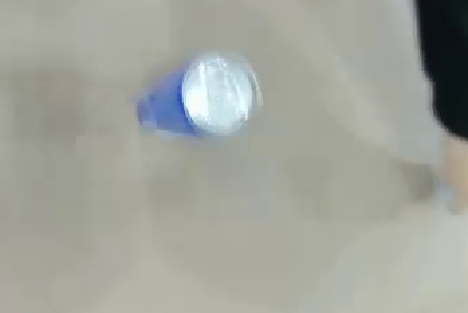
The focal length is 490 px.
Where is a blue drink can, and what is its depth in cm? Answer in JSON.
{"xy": [207, 100], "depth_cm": 29.1}
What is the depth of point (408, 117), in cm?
52.6
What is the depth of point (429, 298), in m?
0.60
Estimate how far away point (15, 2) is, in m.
0.34
